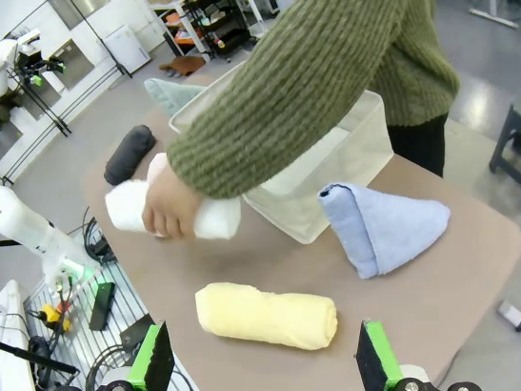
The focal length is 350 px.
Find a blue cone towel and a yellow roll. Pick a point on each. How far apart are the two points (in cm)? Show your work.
Blue cone towel: pixel (382, 229), depth ≈ 48.2 cm
Yellow roll: pixel (231, 310), depth ≈ 54.1 cm
Offset in the image plane ≈ 25.7 cm
Depth offset = 54.1 - 48.2 = 5.9 cm
Total distance = √(offset in the image plane² + depth offset²) = √(25.7² + 5.9²) = 26.4 cm
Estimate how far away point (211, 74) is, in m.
2.910
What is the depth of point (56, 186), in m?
3.071
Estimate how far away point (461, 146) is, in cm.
163.1
